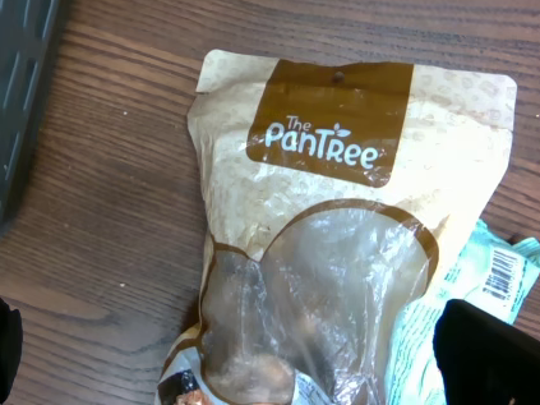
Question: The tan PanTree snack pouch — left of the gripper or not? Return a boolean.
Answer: false

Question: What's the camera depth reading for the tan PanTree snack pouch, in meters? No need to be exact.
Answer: 0.19 meters

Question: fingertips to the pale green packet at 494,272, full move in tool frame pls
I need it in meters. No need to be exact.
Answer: right by 0.15 meters; down by 0.07 meters; forward by 0.10 meters

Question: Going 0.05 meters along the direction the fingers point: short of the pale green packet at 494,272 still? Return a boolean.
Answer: true

